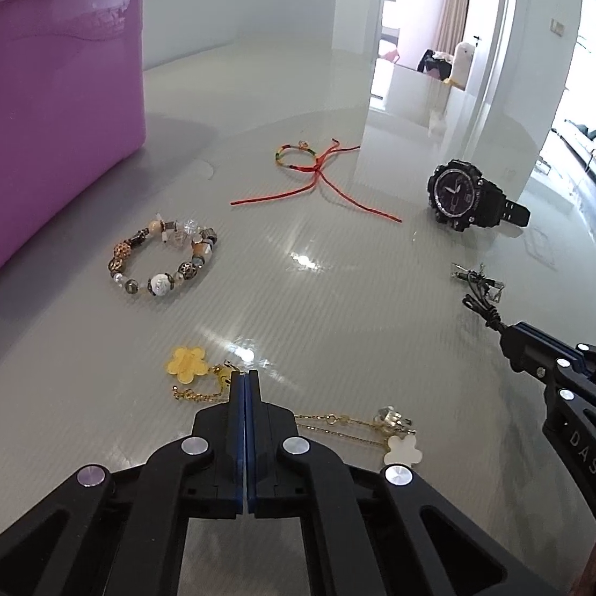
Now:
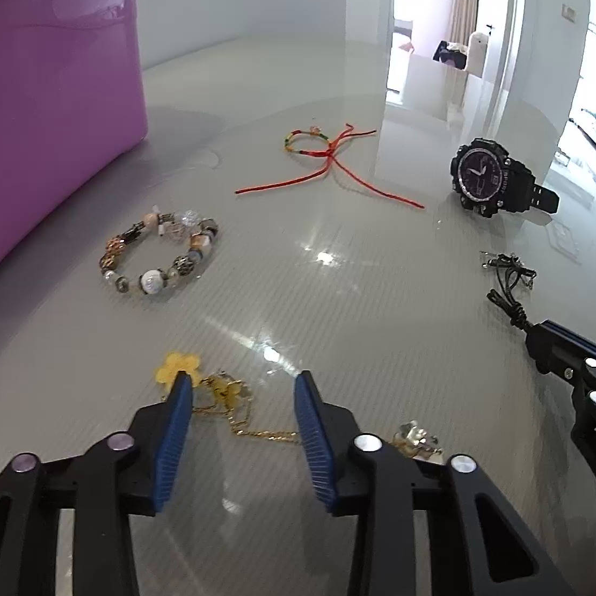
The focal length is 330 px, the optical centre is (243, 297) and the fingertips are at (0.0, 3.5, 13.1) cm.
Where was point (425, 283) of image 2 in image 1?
[401, 289]
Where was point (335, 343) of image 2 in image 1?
[321, 341]
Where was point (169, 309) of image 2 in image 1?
[174, 310]
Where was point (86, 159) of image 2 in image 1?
[88, 165]
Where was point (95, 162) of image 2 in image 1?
[96, 168]
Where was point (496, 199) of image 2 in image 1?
[468, 215]
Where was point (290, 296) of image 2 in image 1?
[282, 299]
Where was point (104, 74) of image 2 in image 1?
[110, 85]
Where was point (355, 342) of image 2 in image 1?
[339, 339]
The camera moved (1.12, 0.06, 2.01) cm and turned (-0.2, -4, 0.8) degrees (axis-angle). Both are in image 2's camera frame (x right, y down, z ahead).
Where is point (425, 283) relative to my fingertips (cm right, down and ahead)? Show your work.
Match in image 1: (401, 289)
Lens distortion: too large to triangulate
Estimated depth ≈ 15.5 cm
Right of the camera ≈ 9.6 cm
Down from the camera ≈ -0.8 cm
From the fingertips = (right, down, depth) - fingertips = (9.6, -0.8, 15.5) - (0.0, 3.5, 13.1) = (9.6, -4.3, 2.4) cm
Would the fingertips close on that exact spot? no
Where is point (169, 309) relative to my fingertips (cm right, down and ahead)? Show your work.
Match in image 1: (174, 310)
Lens distortion: small
Without the rotation = (174, 310) rotated by (0.2, 4, -0.8) degrees = (198, 309)
Parallax in x = 198 - 169 = 29 px
Pixels from centre = 198 - 243 = -45 px
Depth = (focal length * move right - pixels from centre * move ahead) / parallax = (330 * 1.12 - (-45) * 2.01) / 29 = (369.6 - (-90.45)) / 29 = 460.05 / 29 = 15.9 cm
Right of the camera = (x - centre x) * depth / focal length = (169 - 243) * 15.9 / 330 = -3.6 cm
Down from the camera = (y - centre y) * depth / focal length = (309 - 297) * 15.9 / 330 = 0.6 cm
From the fingertips = (right, down, depth) - fingertips = (-3.6, 0.6, 15.9) - (0.0, 3.5, 13.1) = (-3.6, -2.9, 2.8) cm
Would the fingertips close on that exact spot? no
